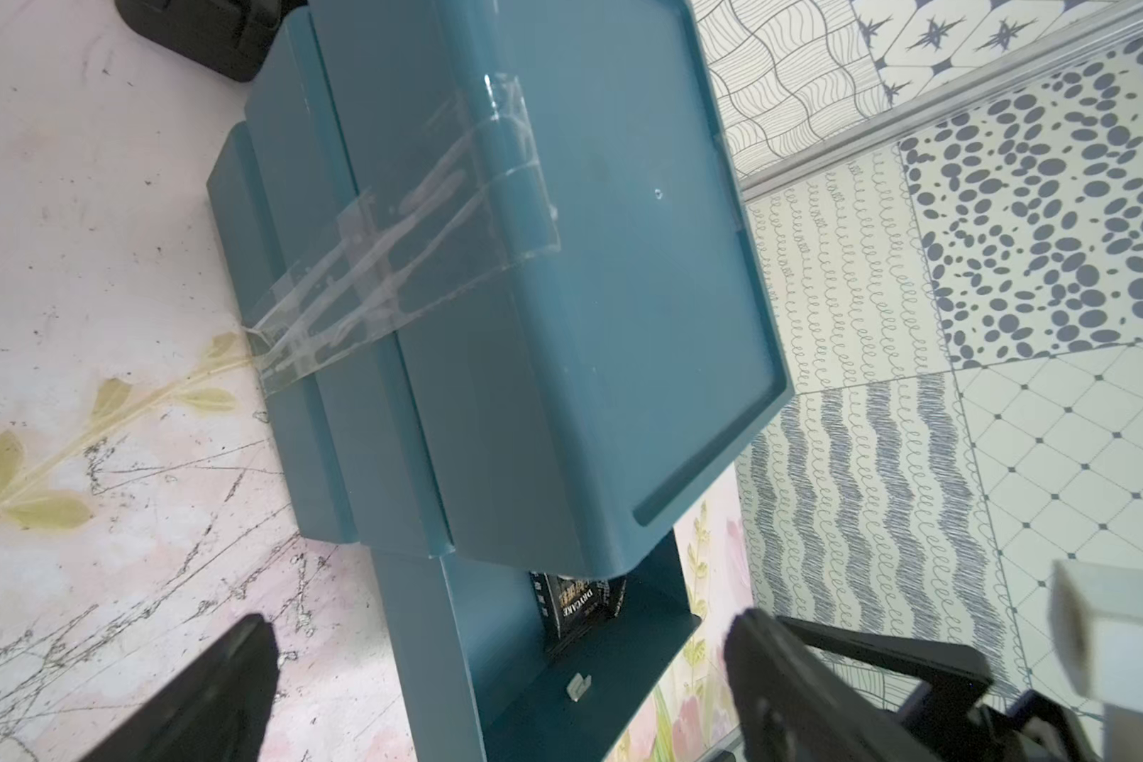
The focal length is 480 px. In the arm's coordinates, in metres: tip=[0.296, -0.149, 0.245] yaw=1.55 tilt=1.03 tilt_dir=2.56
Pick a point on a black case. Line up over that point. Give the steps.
Black case: pixel (208, 6)
Going straight down, the gripper lands at: (220, 585)
Error right in the picture ≈ -0.070 m
Error up in the picture ≈ 0.274 m
Picture right, in the arm's axes = (cos(yaw), sin(yaw)) = (cos(1.55), sin(1.55)) = (0.021, 1.000)
Picture up, in the arm's axes = (-sin(yaw), cos(yaw)) = (-1.000, 0.021)
Move = error right × picture right + error up × picture up = -0.070 × (0.021, 1.000) + 0.274 × (-1.000, 0.021) = (-0.275, -0.064) m
Target = tip + move = (0.296, -0.149) + (-0.275, -0.064) = (0.021, -0.213) m
Distance to move = √((-0.275)² + (-0.064)²) = 0.282 m
Already lined up (within 0.02 m)? 0.282 ≥ 0.02, so no
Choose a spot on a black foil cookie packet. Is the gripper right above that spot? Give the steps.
Black foil cookie packet: pixel (577, 603)
Going straight down, the gripper lands at: (220, 585)
Error right in the picture ≈ 0.193 m
Error up in the picture ≈ -0.014 m
Picture right, in the arm's axes = (cos(yaw), sin(yaw)) = (cos(1.55), sin(1.55)) = (0.021, 1.000)
Picture up, in the arm's axes = (-sin(yaw), cos(yaw)) = (-1.000, 0.021)
Move = error right × picture right + error up × picture up = 0.193 × (0.021, 1.000) + (-0.014) × (-1.000, 0.021) = (0.018, 0.193) m
Target = tip + move = (0.296, -0.149) + (0.018, 0.193) = (0.314, 0.044) m
Distance to move = √(0.018² + 0.193²) = 0.194 m
Lined up (within 0.02 m)? 0.194 ≥ 0.02, so no
